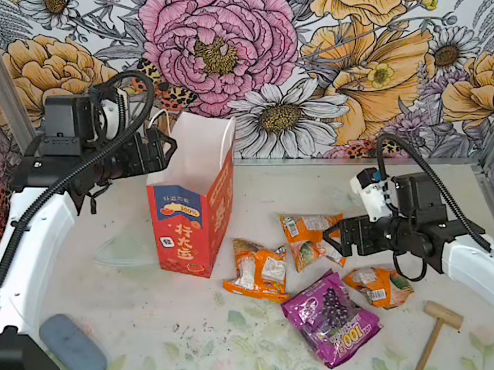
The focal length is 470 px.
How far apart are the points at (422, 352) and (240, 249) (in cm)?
41.4
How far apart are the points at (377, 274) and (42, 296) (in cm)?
63.8
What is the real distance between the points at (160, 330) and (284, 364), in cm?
25.4
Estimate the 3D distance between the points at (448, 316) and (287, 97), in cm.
59.7
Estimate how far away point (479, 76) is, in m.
1.089
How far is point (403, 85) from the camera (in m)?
1.103
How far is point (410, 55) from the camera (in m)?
1.046
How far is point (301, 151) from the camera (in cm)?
125.8
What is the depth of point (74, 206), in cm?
57.5
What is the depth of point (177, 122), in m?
0.936
